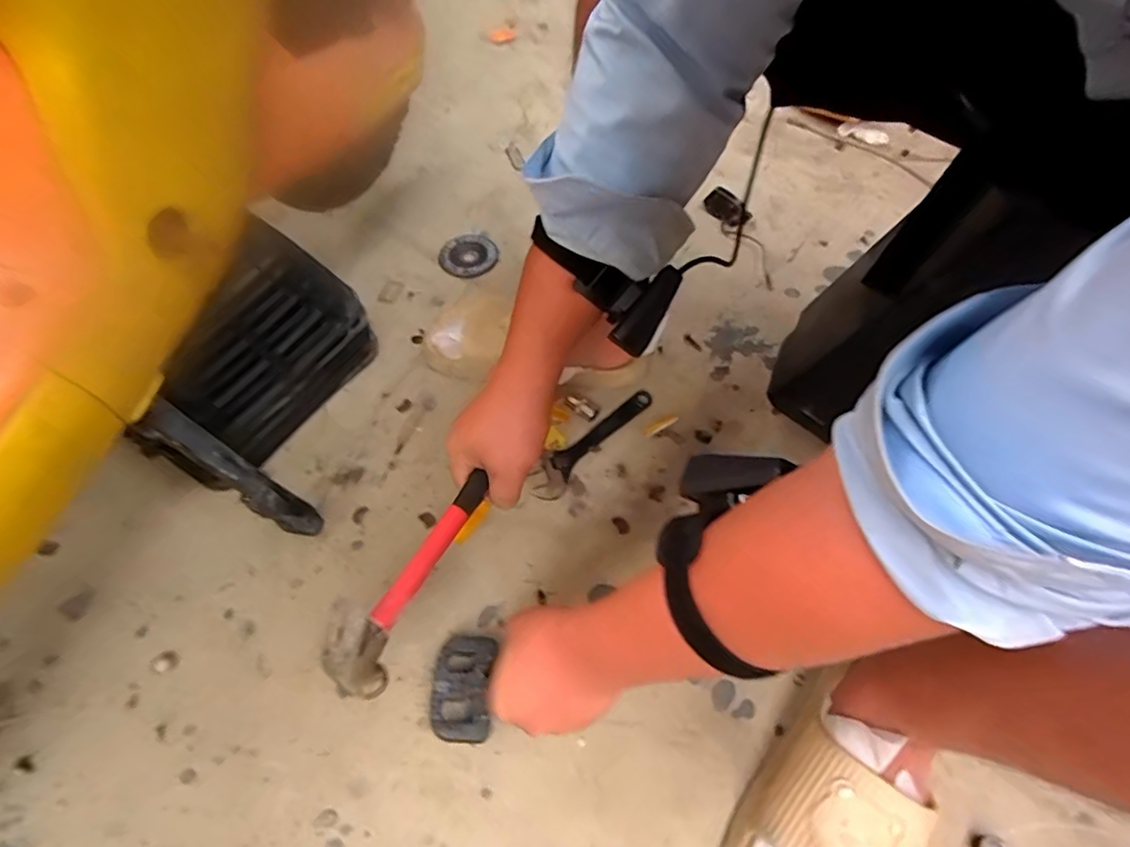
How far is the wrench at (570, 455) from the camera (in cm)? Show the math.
Edge pixels: (641, 389), (536, 496)
True span across the line of sight ≈ 18.0 cm
Span in pixels = √((641 - 536)² + (496 - 389)²) = 150 px
Focal length ≈ 560 px
Distance = focal length · true span / span in pixels = 560 · 18.0 / 150 = 67.2 cm
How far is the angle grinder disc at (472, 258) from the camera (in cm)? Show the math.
Edge pixels: (437, 256), (499, 256)
True span across the line of sight ≈ 9.4 cm
Span in pixels = 499 - 437 = 62 px
Distance = focal length · true span / span in pixels = 560 · 9.4 / 62 = 84.9 cm
